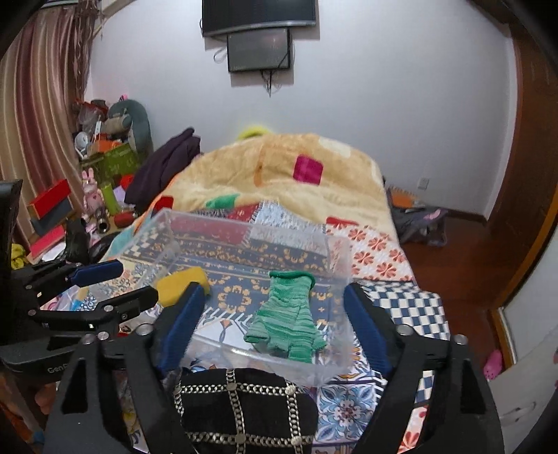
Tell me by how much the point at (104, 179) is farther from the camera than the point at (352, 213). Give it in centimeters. The depth gap between the point at (352, 213) and the farther point at (104, 179) is 67.8cm.
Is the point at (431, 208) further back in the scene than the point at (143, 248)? Yep.
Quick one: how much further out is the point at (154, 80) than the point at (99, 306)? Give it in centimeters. The depth gap between the point at (99, 306) and the farther point at (154, 80) is 106.9cm.
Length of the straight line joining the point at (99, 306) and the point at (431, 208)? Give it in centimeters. The distance separating the point at (99, 306) and the point at (431, 208) is roughly 147.5cm.
